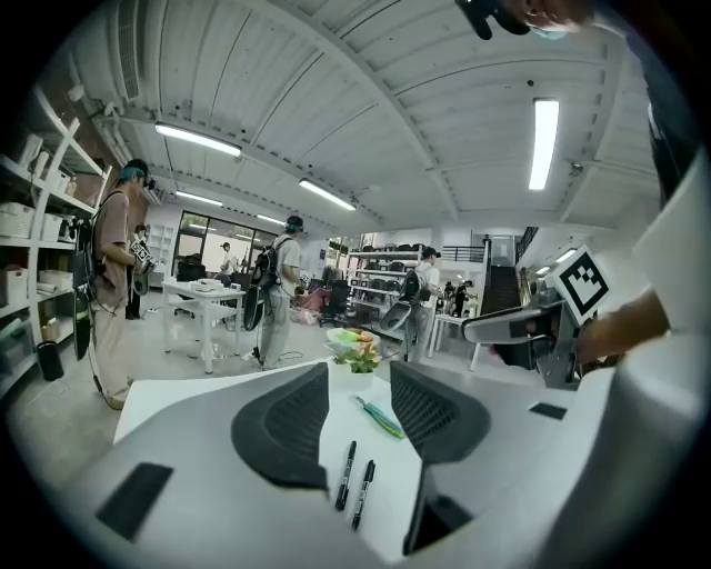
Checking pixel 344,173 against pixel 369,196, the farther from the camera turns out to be pixel 369,196.
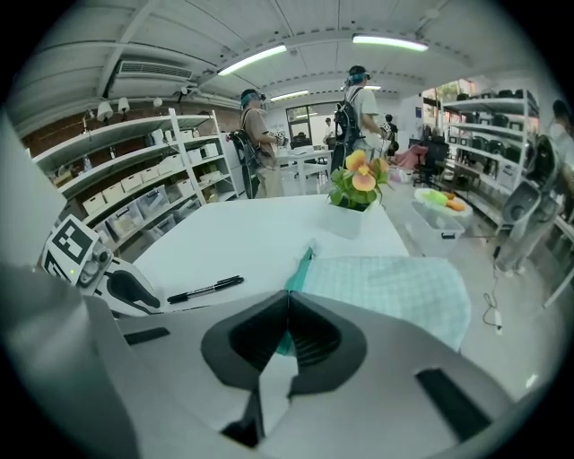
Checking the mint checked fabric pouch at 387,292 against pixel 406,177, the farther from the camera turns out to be pixel 406,177.
